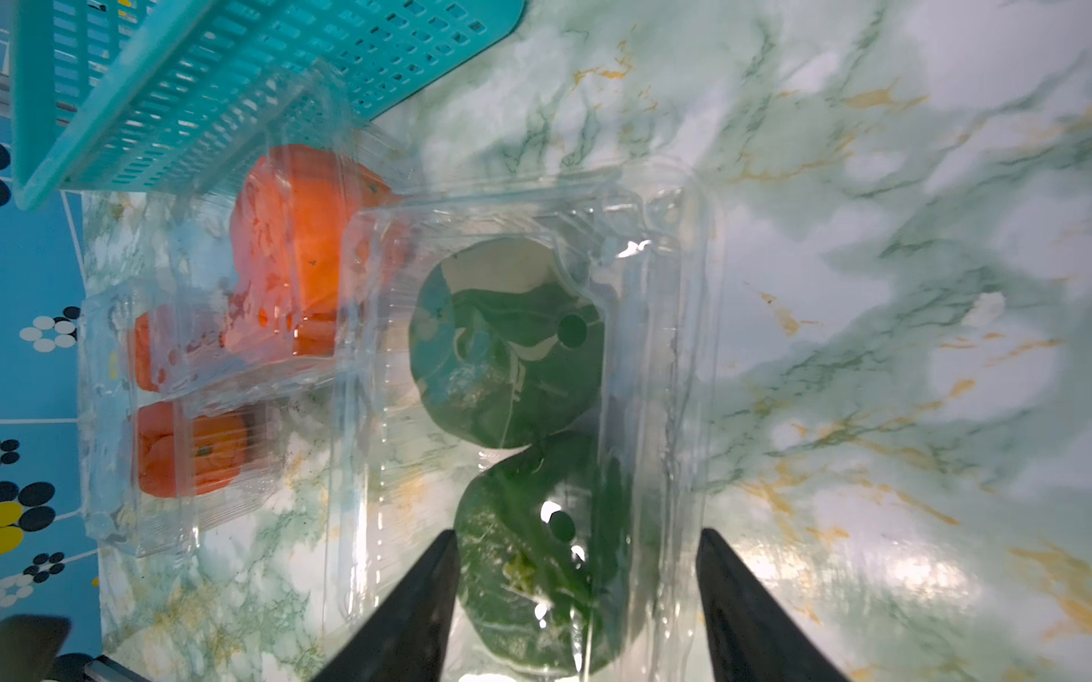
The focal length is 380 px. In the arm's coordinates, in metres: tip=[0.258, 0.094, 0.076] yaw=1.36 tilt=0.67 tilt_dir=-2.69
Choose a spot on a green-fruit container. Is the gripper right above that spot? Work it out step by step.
Green-fruit container: pixel (678, 354)
Where the gripper would land: (643, 472)
Gap right in the picture ≈ 0.015 m
Gap up in the picture ≈ 0.046 m
Picture right, in the arm's axes = (cos(yaw), sin(yaw)) = (cos(1.36), sin(1.36)) = (0.209, 0.978)
Picture up, in the arm's axes = (-sin(yaw), cos(yaw)) = (-0.978, 0.209)
Move = gap right × picture right + gap up × picture up = 0.015 × (0.209, 0.978) + 0.046 × (-0.978, 0.209) = (-0.042, 0.024) m
Goal = tip + move = (0.258, 0.094) + (-0.042, 0.024) = (0.216, 0.118) m
Length of the move = √((-0.042)² + 0.024²) = 0.048 m
Lined up (within 0.02 m)? 0.048 ≥ 0.02, so no
